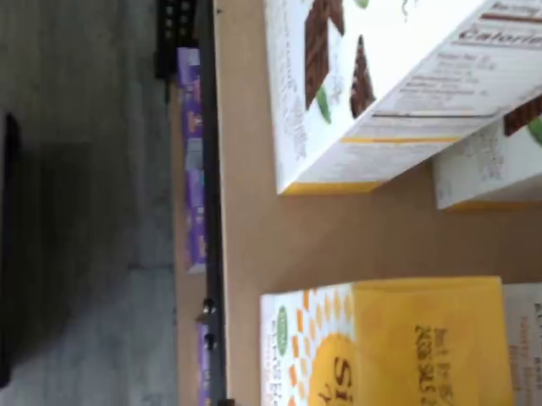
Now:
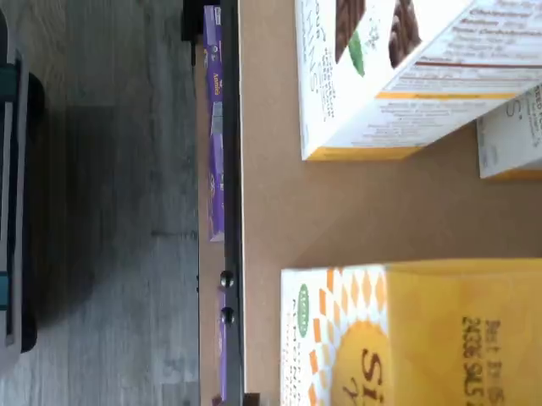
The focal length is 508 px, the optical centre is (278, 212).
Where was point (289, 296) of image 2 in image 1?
[269, 319]
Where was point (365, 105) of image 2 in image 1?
[332, 148]
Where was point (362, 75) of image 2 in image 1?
[329, 122]
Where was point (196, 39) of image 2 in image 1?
[169, 78]
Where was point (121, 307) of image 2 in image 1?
[97, 343]
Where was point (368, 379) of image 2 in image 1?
[340, 383]
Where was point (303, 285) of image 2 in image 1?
[282, 307]
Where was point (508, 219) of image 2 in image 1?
[464, 244]
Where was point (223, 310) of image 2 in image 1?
[205, 337]
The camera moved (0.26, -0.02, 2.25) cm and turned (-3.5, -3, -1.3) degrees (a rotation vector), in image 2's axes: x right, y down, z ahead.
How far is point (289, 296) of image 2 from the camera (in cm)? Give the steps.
In image 1: (269, 319)
Lens distortion: small
Corrected for the turn = (269, 319) rotated by (3.5, 3, 1.3) degrees = (294, 287)
Parallax in y = 287 - 296 = -9 px, too small to triangulate
Depth ≈ 21.9 cm
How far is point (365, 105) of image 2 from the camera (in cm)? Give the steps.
In image 1: (332, 148)
Lens distortion: small
Corrected for the turn = (332, 148) rotated by (3.5, 3, 1.3) degrees = (362, 117)
Parallax in y = 117 - 105 = 12 px
Pixels from centre = 117 - 212 = -95 px
Depth = (focal length * move down - pixels from centre * move ahead) / parallax = (508 * (-0.02) - (-95) * 2.25) / 12 = (-10.16 - (-213.75)) / 12 = 203.59 / 12 = 17.0 cm
